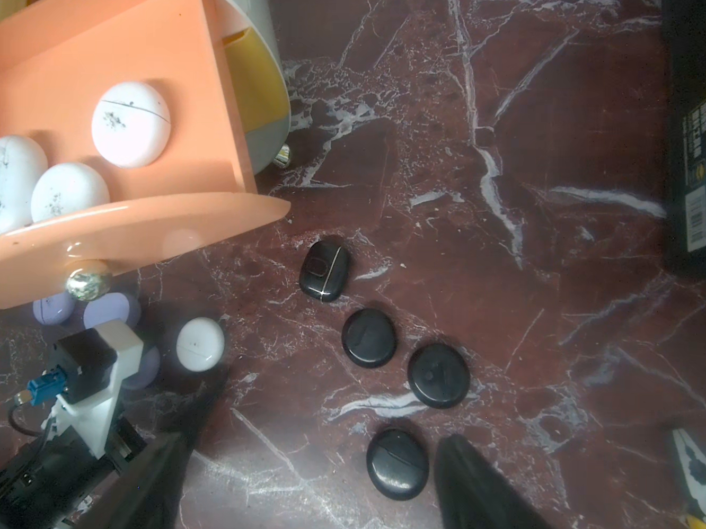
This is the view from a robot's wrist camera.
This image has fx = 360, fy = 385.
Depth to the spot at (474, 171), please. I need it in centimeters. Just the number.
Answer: 36.0
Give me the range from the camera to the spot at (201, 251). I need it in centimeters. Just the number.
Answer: 38.2
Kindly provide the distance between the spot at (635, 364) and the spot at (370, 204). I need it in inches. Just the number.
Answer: 9.6
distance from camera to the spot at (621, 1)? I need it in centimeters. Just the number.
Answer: 37.4
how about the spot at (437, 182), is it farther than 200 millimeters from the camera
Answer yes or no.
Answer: yes
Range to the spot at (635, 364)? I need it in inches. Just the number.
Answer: 12.3
